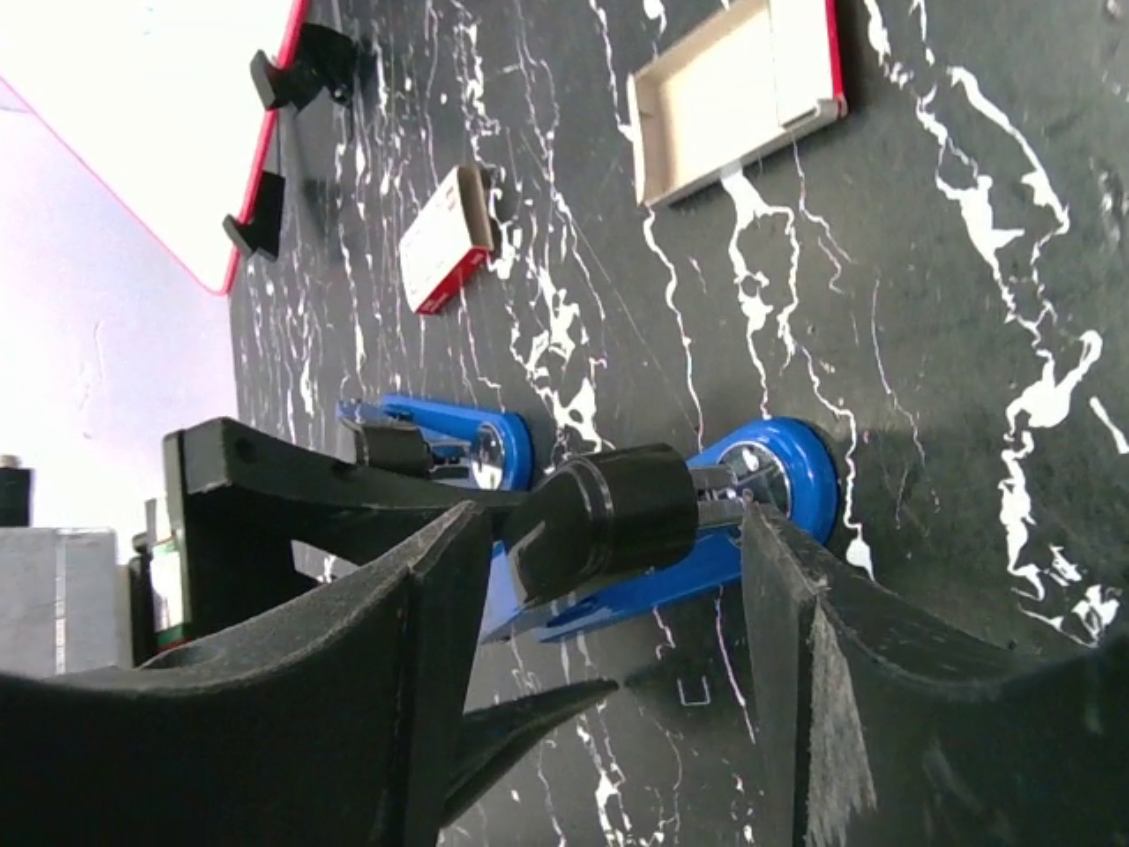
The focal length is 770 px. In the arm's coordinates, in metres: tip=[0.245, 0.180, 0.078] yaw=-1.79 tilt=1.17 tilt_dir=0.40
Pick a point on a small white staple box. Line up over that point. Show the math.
Small white staple box: at (445, 239)
Spot straight below the gripper: (697, 512)
Error right in the image ≈ -0.198 m
Error up in the image ≈ 0.098 m
Image right, in the arm's axes = (cos(yaw), sin(yaw)) = (cos(-1.79), sin(-1.79)) = (-0.217, -0.976)
Image up, in the arm's axes = (-sin(yaw), cos(yaw)) = (0.976, -0.217)
Move = error right × image right + error up × image up = -0.198 × (-0.217, -0.976) + 0.098 × (0.976, -0.217) = (0.139, 0.172) m
Target = tip + move = (0.245, 0.180) + (0.139, 0.172) = (0.384, 0.352) m
Distance to move = √(0.139² + 0.172²) = 0.221 m
Already lined up (within 0.02 m)? 0.221 ≥ 0.02, so no
